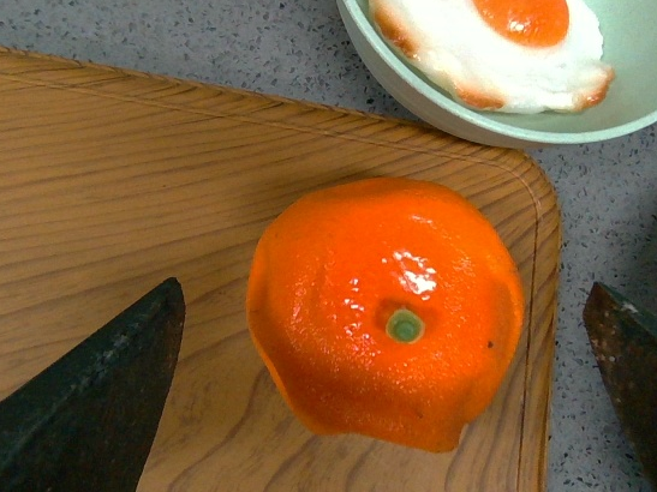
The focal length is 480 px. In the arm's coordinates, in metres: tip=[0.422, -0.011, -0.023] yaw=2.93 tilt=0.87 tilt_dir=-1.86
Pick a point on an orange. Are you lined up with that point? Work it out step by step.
Orange: at (387, 305)
Spot straight below the gripper: (375, 313)
Error right in the picture ≈ 0.003 m
Error up in the picture ≈ 0.003 m
Picture right, in the arm's axes = (cos(yaw), sin(yaw)) = (cos(2.93), sin(2.93)) = (-0.978, 0.210)
Picture up, in the arm's axes = (-sin(yaw), cos(yaw)) = (-0.210, -0.978)
Move = error right × picture right + error up × picture up = 0.003 × (-0.978, 0.210) + 0.003 × (-0.210, -0.978) = (-0.004, -0.002) m
Target = tip + move = (0.422, -0.011) + (-0.004, -0.002) = (0.418, -0.013) m
Distance to move = √((-0.004)² + (-0.002)²) = 0.004 m
Lined up (within 0.02 m)? 0.004 < 0.02, so yes
